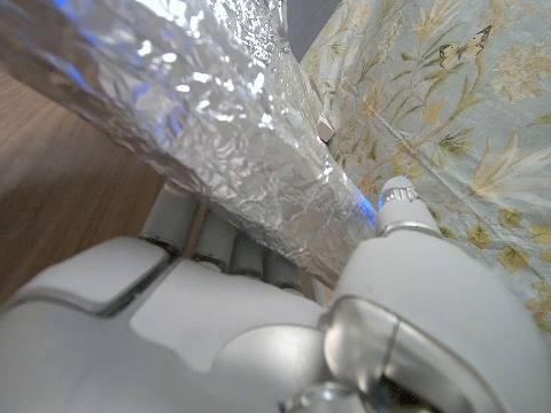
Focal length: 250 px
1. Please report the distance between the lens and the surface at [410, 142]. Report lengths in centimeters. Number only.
54.9
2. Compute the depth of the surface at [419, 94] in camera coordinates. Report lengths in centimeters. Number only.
55.6
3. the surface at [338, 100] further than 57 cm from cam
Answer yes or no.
yes
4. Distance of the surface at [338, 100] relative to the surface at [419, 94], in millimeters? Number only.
333
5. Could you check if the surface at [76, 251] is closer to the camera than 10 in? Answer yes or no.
yes
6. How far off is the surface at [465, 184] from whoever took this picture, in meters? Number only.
0.438
